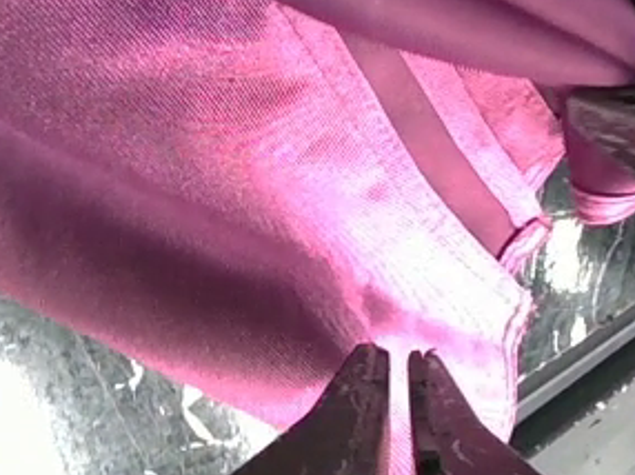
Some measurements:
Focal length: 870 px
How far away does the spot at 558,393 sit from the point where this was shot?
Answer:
approximately 295 millimetres
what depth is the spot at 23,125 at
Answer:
approximately 125 millimetres
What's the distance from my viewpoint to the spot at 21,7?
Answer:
approximately 119 millimetres
